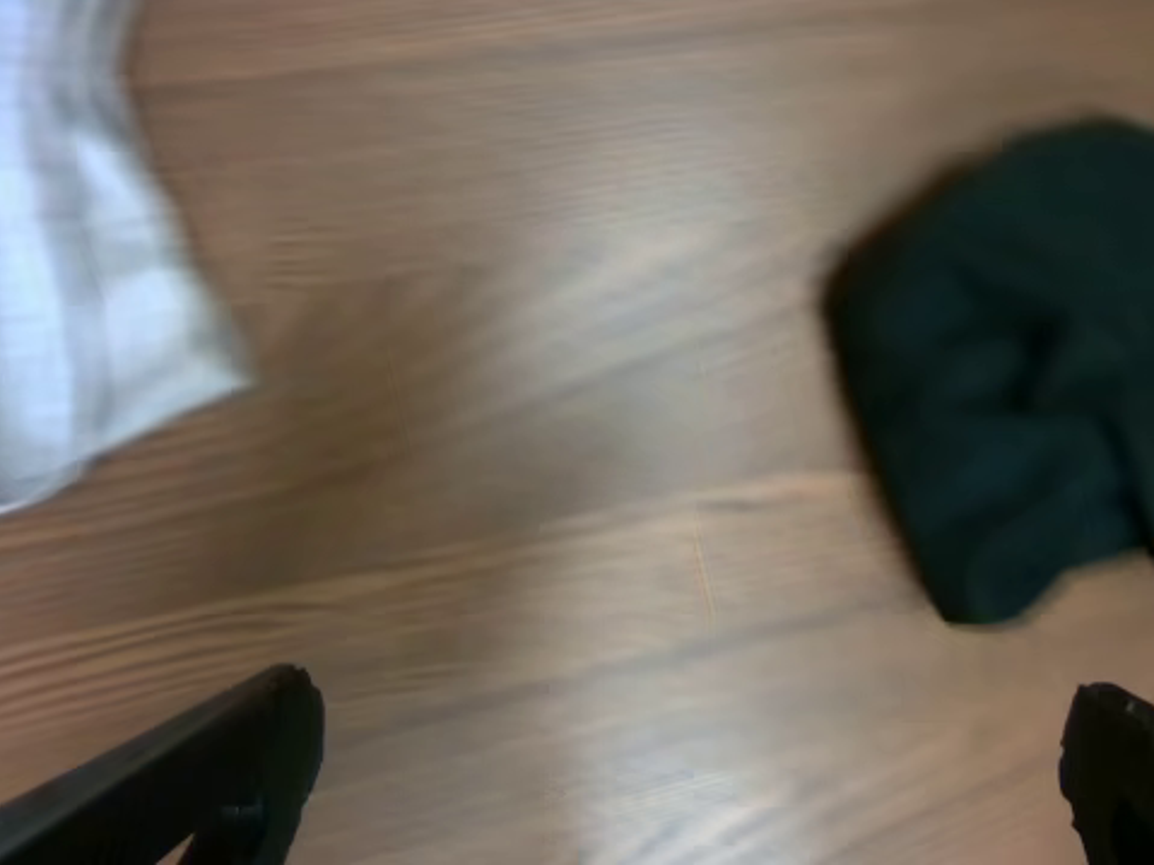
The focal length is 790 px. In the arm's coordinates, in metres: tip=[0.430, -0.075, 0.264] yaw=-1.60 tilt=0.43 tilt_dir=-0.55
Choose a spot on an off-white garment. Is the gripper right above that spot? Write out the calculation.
Off-white garment: at (32, 263)
Where the gripper would land: (561, 453)
Error right in the picture ≈ -0.193 m
Error up in the picture ≈ 0.075 m
Picture right, in the arm's axes = (cos(yaw), sin(yaw)) = (cos(-1.60), sin(-1.60)) = (-0.029, -1.000)
Picture up, in the arm's axes = (-sin(yaw), cos(yaw)) = (1.000, -0.029)
Move = error right * picture right + error up * picture up = -0.193 * (-0.029, -1.000) + 0.075 * (1.000, -0.029) = (0.081, 0.191) m
Goal = tip + move = (0.430, -0.075) + (0.081, 0.191) = (0.511, 0.116) m
Distance to move = sqrt(0.081^2 + 0.191^2) = 0.207 m
Lined up (within 0.02 m)? 0.207 >= 0.02, so no
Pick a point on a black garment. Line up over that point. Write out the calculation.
Black garment: at (1107, 381)
Where the gripper would land: (561, 453)
Error right in the picture ≈ 0.227 m
Error up in the picture ≈ 0.037 m
Picture right, in the arm's axes = (cos(yaw), sin(yaw)) = (cos(-1.60), sin(-1.60)) = (-0.029, -1.000)
Picture up, in the arm's axes = (-sin(yaw), cos(yaw)) = (1.000, -0.029)
Move = error right * picture right + error up * picture up = 0.227 * (-0.029, -1.000) + 0.037 * (1.000, -0.029) = (0.030, -0.228) m
Goal = tip + move = (0.430, -0.075) + (0.030, -0.228) = (0.460, -0.303) m
Distance to move = sqrt(0.030^2 + (-0.228)^2) = 0.230 m
Lined up already (within 0.02 m)? 0.230 >= 0.02, so no
